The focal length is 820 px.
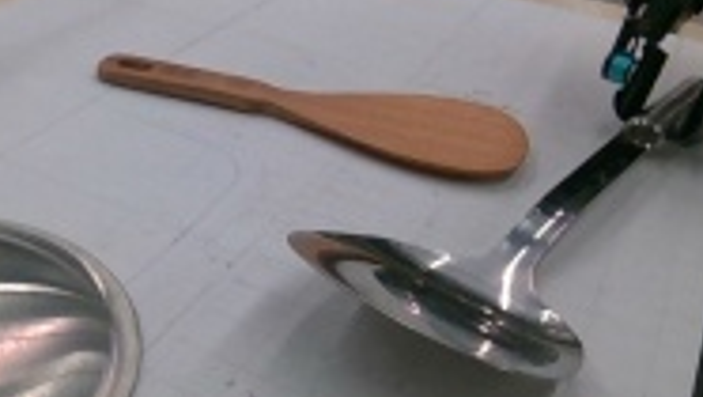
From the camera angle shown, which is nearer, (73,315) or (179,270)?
(73,315)

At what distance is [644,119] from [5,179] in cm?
32.0

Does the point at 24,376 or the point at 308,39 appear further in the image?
the point at 308,39

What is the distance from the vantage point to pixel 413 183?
0.39 meters

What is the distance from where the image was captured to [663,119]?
44.2cm

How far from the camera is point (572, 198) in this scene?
1.254 feet

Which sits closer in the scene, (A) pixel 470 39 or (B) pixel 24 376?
(B) pixel 24 376

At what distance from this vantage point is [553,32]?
58.9 centimetres

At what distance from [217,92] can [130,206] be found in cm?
10.3

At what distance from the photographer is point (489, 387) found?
0.918ft

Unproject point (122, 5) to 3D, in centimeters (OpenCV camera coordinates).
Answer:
(-14.8, -12.5, 52.2)

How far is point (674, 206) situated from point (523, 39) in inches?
7.78

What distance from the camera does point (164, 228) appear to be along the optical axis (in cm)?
32.4

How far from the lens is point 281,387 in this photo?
0.26 m

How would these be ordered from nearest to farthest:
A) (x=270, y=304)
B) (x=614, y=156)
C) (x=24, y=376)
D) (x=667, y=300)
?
(x=24, y=376) → (x=270, y=304) → (x=667, y=300) → (x=614, y=156)

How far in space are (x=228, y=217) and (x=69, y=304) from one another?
86 millimetres

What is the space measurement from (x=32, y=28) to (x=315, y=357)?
31.0 centimetres

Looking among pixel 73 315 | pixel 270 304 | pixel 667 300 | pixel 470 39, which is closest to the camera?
pixel 73 315

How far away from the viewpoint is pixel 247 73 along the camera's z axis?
0.46 m

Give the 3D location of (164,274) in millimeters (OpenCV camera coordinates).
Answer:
(-70, 28, 300)

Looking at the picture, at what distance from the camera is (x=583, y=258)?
354mm

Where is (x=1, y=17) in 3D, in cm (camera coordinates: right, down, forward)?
(-21.5, -11.3, 48.4)

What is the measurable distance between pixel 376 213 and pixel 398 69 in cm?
15.9
